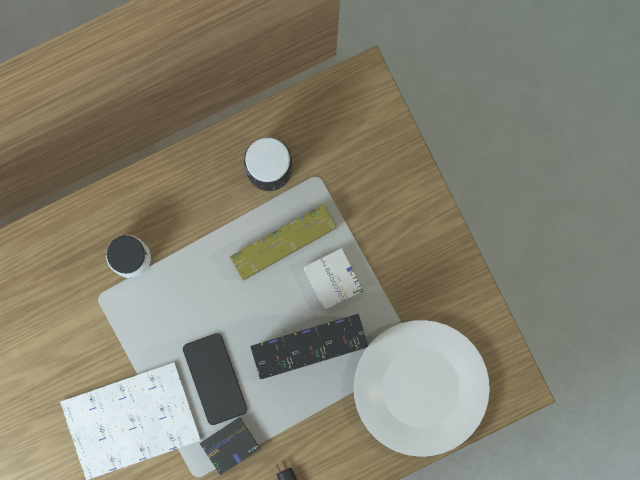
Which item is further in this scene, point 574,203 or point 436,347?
point 574,203

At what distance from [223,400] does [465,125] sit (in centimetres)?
120.9

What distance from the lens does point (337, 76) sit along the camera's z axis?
10.442 ft

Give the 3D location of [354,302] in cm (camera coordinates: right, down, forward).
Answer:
(6.3, 11.5, 314.4)

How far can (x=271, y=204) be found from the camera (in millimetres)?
3159

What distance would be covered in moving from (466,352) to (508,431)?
36.24 inches

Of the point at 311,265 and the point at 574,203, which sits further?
the point at 574,203

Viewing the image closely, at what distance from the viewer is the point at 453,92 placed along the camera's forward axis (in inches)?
159.86

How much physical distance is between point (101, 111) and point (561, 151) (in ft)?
3.893

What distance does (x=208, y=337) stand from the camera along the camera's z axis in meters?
3.129

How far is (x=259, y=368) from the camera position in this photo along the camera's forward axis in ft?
9.749

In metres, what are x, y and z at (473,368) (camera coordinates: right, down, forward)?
(0.280, 0.234, 3.120)

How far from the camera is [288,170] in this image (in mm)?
3053

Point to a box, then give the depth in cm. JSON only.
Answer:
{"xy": [309, 346], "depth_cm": 297.5}

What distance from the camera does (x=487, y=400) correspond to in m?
3.108

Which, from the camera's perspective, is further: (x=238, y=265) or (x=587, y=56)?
(x=587, y=56)

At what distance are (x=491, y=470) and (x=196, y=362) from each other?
1.108 metres

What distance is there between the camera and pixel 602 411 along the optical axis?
13.115ft
